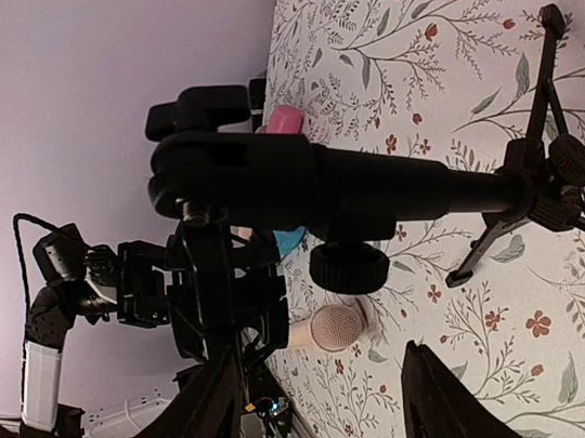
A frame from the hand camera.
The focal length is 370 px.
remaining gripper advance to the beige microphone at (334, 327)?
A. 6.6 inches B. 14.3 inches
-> A
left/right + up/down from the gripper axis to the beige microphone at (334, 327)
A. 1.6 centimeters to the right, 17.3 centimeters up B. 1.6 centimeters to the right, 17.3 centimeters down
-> B
